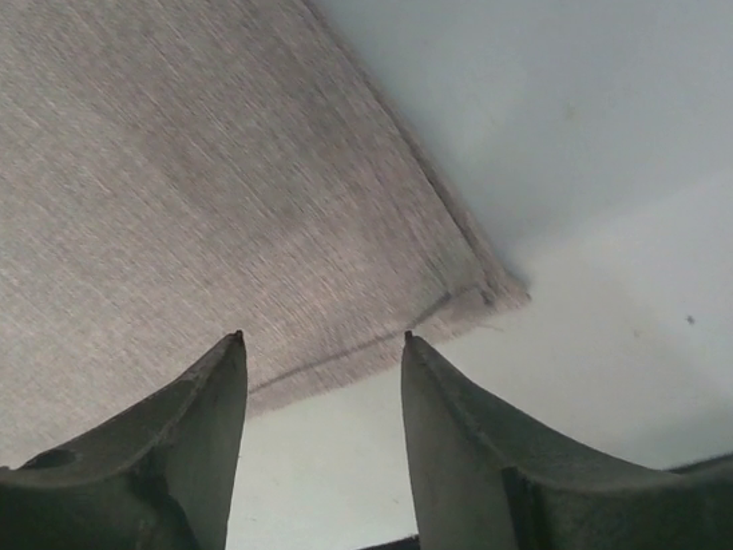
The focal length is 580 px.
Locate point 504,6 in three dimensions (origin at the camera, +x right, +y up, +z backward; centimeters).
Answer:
(2.8, 5.4, -11.8)

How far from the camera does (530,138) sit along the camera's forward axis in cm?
13.3

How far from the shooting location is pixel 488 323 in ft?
0.542

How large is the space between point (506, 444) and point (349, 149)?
84mm

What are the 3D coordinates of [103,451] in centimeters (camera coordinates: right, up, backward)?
(-3.5, -2.4, -7.4)

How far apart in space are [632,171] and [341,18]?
73 mm

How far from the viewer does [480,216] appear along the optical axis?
0.147 m

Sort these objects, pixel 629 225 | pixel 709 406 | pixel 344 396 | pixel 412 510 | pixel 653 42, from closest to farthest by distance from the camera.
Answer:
pixel 653 42 → pixel 629 225 → pixel 709 406 → pixel 344 396 → pixel 412 510

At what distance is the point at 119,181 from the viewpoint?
16.1 cm

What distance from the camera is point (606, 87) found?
0.124m

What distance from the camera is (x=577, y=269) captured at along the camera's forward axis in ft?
0.494

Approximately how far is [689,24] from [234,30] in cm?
9.4

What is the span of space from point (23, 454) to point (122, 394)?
0.288 feet

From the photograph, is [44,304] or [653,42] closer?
[653,42]

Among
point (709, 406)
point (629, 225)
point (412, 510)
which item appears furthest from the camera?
point (412, 510)

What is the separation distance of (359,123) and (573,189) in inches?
2.06

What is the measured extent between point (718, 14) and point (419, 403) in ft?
0.311

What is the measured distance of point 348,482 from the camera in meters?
0.222

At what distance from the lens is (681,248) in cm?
14.2

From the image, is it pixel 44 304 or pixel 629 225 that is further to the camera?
pixel 44 304

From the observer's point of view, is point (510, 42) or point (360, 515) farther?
point (360, 515)

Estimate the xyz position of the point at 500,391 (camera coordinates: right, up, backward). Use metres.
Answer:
(0.041, -0.036, -0.179)

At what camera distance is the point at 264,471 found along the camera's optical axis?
0.229 m
